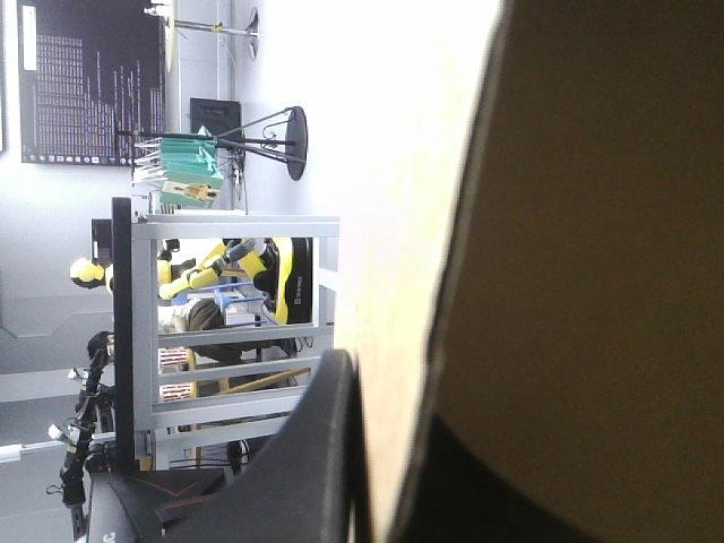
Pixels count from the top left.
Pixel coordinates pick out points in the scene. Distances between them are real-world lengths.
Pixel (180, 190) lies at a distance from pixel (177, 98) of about 1.91 m.
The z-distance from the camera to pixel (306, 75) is 3.29 m.
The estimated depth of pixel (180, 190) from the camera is 3.16 m.
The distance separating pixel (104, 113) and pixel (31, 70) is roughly 0.60 m.
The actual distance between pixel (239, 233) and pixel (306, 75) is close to 1.99 m.
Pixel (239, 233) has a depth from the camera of 1.54 m.
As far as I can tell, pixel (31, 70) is 4.40 m from the camera.
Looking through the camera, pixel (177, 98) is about 4.75 m away.
